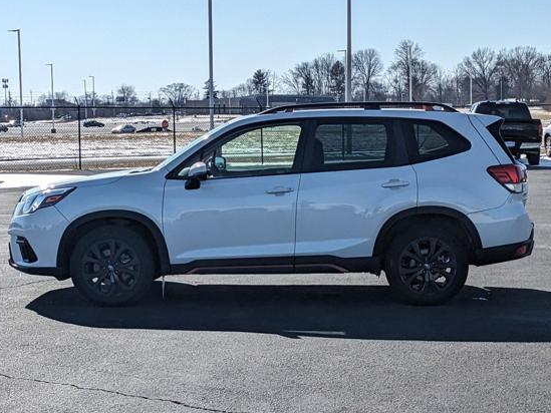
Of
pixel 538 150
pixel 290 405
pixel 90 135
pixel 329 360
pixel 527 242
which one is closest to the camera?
pixel 290 405

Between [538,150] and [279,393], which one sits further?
[538,150]

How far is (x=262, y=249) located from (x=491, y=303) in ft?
7.06

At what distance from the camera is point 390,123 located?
8595mm

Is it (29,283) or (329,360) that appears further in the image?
(29,283)

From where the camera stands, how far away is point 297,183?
8366mm

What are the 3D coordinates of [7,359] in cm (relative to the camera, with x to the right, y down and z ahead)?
(-191, 109, 673)

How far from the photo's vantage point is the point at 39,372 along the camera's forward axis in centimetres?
639

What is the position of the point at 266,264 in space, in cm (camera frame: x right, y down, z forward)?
(-8, 51, 839)

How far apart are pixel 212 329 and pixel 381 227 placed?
182 cm

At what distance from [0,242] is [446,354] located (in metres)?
7.77

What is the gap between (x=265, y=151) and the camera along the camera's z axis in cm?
880

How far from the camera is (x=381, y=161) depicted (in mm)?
8479

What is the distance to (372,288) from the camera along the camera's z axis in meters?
9.33

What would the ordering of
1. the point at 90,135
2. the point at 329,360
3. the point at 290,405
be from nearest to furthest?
the point at 290,405 < the point at 329,360 < the point at 90,135

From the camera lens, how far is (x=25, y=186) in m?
22.9

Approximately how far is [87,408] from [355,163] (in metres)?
3.75

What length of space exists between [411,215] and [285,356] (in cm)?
223

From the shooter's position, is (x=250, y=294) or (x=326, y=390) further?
(x=250, y=294)

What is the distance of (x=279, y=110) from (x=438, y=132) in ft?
4.87

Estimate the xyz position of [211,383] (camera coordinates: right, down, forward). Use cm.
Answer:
(-41, 114, 609)

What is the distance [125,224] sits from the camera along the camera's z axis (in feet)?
28.1

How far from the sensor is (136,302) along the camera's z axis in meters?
8.59
